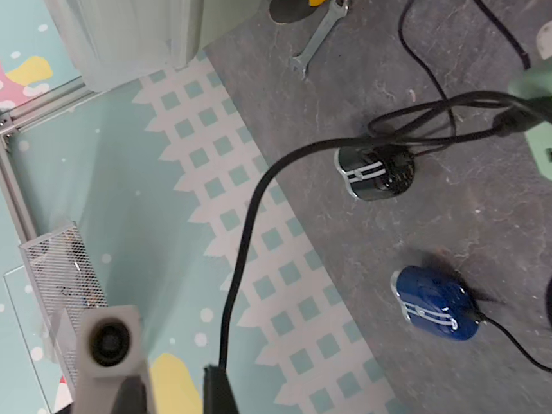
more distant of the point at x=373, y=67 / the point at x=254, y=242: the point at x=254, y=242
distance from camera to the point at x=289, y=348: 0.770 m
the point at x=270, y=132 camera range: 0.654 m
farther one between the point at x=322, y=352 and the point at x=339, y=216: the point at x=322, y=352
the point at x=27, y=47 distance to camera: 0.595 m
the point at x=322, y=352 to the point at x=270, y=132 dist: 0.360 m
